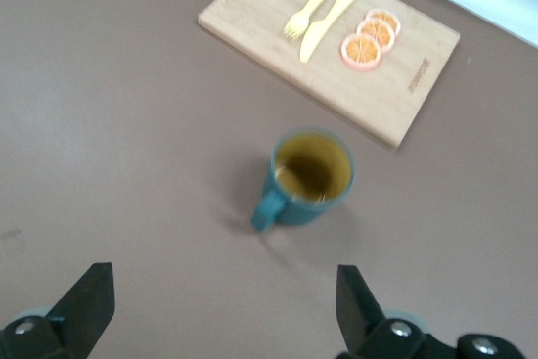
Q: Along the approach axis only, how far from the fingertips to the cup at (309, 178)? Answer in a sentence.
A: In the gripper's forward direction, the gap from the tips to the cup at (309, 178) measures 28.7 cm.
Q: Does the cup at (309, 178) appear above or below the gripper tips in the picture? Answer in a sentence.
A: The cup at (309, 178) appears above the gripper tips in the picture.
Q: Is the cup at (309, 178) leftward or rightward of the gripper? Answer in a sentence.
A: The cup at (309, 178) is positioned to the gripper's right.
